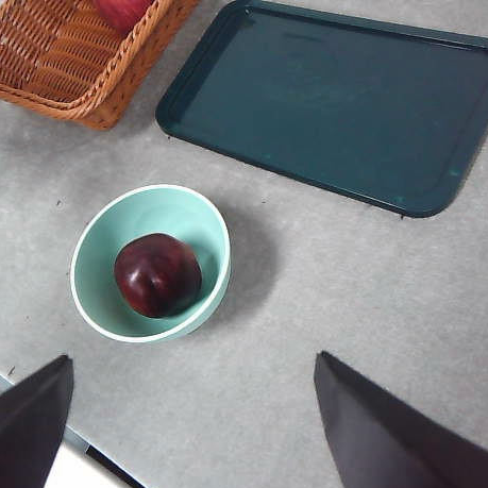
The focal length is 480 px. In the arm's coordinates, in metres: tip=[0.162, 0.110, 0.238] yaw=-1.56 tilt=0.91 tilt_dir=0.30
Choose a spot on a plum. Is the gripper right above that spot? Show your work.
Plum: at (155, 274)
Going straight down, the gripper lands at: (311, 453)
Offset right in the image ≈ -0.084 m
Offset up in the image ≈ 0.109 m
Image right, in the arm's axes = (cos(yaw), sin(yaw)) = (cos(-1.56), sin(-1.56)) = (0.011, -1.000)
Image up, in the arm's axes = (-sin(yaw), cos(yaw)) = (1.000, 0.011)
Move = offset right × image right + offset up × image up = -0.084 × (0.011, -1.000) + 0.109 × (1.000, 0.011) = (0.108, 0.085) m
Goal = tip + move = (0.162, 0.110) + (0.108, 0.085) = (0.270, 0.195) m
Length of the move = √(0.108² + 0.085²) = 0.137 m
Lined up (within 0.02 m)? 0.137 ≥ 0.02, so no
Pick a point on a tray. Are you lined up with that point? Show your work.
Tray: at (345, 96)
Going straight down, the gripper lands at: (311, 453)
Offset right in the image ≈ 0.059 m
Offset up in the image ≈ 0.272 m
Image right, in the arm's axes = (cos(yaw), sin(yaw)) = (cos(-1.56), sin(-1.56)) = (0.011, -1.000)
Image up, in the arm's axes = (-sin(yaw), cos(yaw)) = (1.000, 0.011)
Move = offset right × image right + offset up × image up = 0.059 × (0.011, -1.000) + 0.272 × (1.000, 0.011) = (0.273, -0.056) m
Goal = tip + move = (0.162, 0.110) + (0.273, -0.056) = (0.435, 0.054) m
Length of the move = √(0.273² + (-0.056)²) = 0.279 m
Lined up (within 0.02 m)? 0.279 ≥ 0.02, so no
